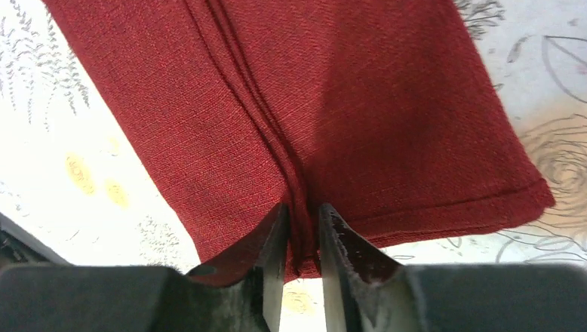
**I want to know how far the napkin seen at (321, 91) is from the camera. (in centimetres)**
12.7 cm

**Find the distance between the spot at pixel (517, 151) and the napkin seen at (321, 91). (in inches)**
2.8 in

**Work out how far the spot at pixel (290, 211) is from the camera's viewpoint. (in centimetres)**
14.6 cm

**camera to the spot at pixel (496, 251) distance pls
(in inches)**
4.8 in

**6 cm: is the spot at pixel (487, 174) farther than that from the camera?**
Yes

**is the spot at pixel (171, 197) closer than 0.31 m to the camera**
Yes

